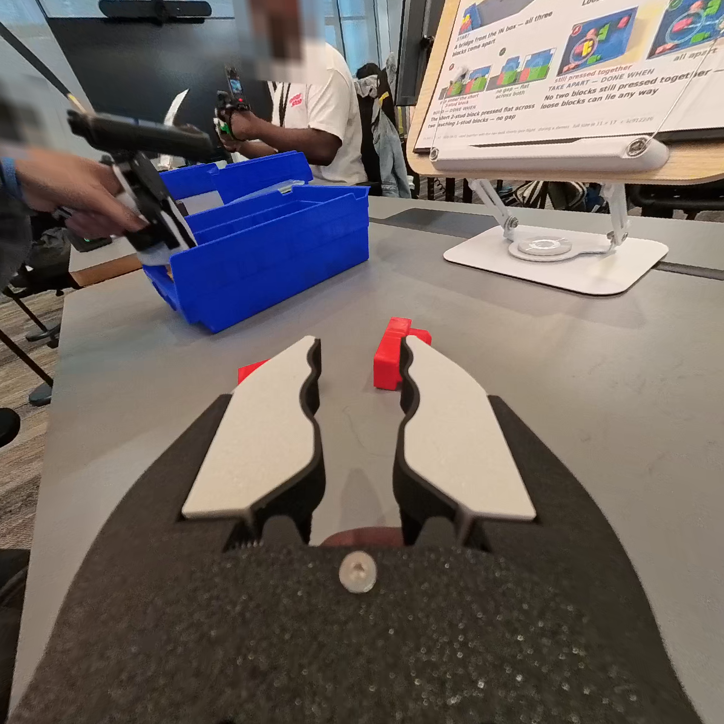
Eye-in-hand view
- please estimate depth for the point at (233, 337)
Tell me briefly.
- The depth is 365mm.
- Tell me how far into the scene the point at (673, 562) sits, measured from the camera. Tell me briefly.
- Looks like 139mm.
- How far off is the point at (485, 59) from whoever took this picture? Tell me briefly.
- About 317mm from the camera.
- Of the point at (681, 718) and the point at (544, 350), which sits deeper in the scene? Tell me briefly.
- The point at (544, 350) is farther.
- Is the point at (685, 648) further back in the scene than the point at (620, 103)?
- no
